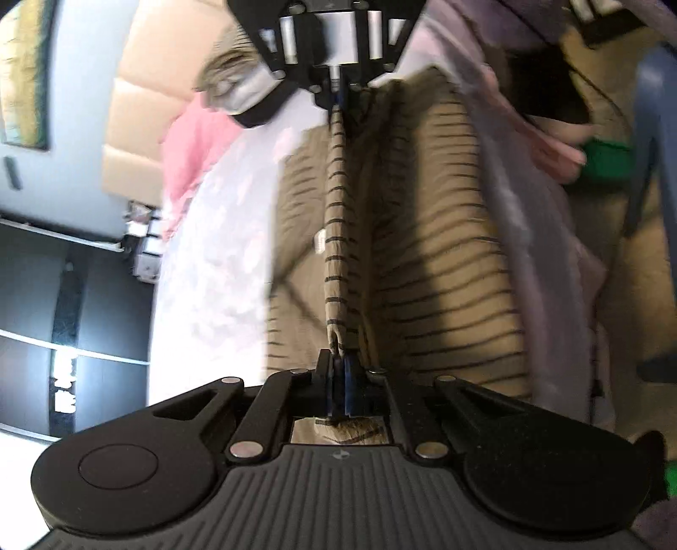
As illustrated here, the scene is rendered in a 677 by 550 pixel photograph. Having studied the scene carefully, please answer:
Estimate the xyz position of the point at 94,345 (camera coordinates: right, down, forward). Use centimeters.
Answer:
(-189.8, 47.3, 184.9)

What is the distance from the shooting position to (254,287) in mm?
427

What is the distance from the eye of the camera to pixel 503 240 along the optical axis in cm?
17.6

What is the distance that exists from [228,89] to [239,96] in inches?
0.97

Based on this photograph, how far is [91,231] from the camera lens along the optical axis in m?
2.009

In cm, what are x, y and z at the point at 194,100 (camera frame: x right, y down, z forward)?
(-51.7, -64.5, 88.9)

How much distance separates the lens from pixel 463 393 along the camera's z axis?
0.280 ft

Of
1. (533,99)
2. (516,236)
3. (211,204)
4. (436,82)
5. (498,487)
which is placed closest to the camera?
(498,487)

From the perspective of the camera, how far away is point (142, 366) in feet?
6.763

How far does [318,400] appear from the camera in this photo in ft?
0.321

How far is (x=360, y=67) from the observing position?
0.604 feet

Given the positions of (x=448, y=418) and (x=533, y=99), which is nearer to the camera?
(x=448, y=418)

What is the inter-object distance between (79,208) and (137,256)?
2.298 feet

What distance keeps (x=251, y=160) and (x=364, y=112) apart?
42.5 centimetres

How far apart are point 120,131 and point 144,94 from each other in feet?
0.952

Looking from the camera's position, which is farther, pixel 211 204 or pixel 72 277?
pixel 72 277

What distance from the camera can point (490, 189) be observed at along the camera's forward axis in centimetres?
18.8
